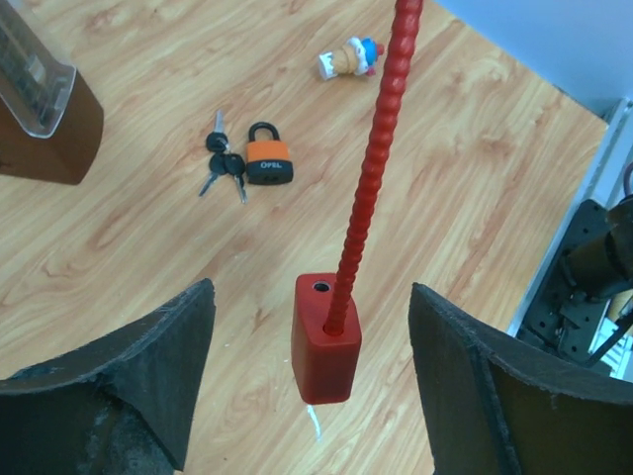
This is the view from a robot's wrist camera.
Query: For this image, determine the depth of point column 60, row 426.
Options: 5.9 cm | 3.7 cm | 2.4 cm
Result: 5.9 cm
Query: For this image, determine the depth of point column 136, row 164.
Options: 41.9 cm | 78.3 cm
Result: 41.9 cm
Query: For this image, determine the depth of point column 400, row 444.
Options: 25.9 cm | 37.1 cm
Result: 37.1 cm
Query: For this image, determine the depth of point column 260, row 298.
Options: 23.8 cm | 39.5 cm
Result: 39.5 cm
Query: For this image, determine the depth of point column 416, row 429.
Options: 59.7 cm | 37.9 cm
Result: 37.9 cm
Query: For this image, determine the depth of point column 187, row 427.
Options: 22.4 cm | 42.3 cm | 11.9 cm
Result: 11.9 cm
